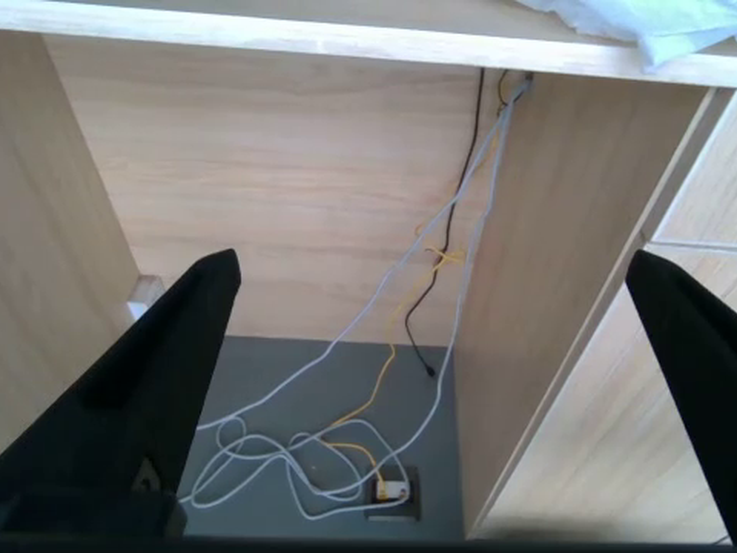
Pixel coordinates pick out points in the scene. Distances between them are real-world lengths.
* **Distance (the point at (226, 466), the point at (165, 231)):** 51.7 cm.
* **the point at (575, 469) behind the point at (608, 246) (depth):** 23.4 cm.
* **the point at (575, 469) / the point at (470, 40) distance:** 62.4 cm.
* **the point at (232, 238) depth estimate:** 111.1 cm.
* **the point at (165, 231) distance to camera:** 110.8 cm.
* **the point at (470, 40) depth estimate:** 28.9 cm.
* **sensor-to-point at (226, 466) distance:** 113.2 cm.
